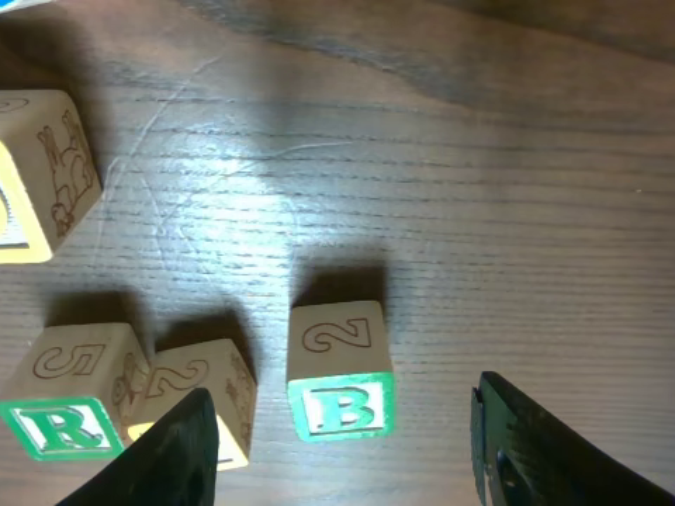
**Say the depth of point (x=301, y=242). (Unit: inches)**
Depth: 5.3 in.

**Please report the distance between the lens and point (x=121, y=40). (Unit: inches)**
About 4.0 in.

**Find the distance between point (x=651, y=253) and the camera. (Unit: inches)**
5.7 in.

